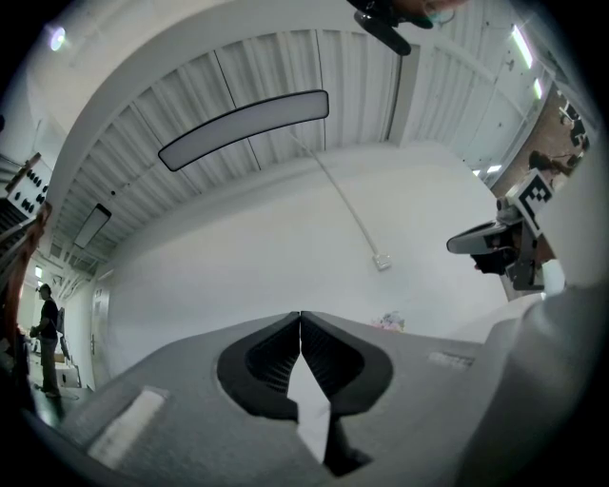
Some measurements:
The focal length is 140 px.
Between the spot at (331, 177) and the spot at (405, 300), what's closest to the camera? the spot at (405, 300)
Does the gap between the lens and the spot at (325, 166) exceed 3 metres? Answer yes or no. no
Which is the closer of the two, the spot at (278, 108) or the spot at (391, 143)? the spot at (278, 108)
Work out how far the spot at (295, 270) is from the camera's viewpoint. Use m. approximately 0.815 metres
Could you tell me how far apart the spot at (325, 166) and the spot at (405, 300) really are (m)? approximately 1.201 metres
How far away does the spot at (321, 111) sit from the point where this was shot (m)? approximately 0.721 metres
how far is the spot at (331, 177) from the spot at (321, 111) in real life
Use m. approximately 0.514 metres
